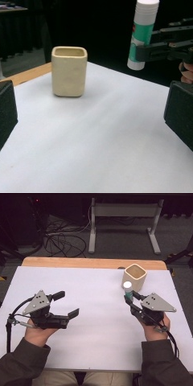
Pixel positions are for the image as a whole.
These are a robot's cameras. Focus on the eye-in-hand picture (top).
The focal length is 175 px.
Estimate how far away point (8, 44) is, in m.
2.29
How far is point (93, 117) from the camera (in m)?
0.38
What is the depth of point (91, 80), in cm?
52.8
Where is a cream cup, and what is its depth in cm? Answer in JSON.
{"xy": [68, 71], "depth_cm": 39.9}
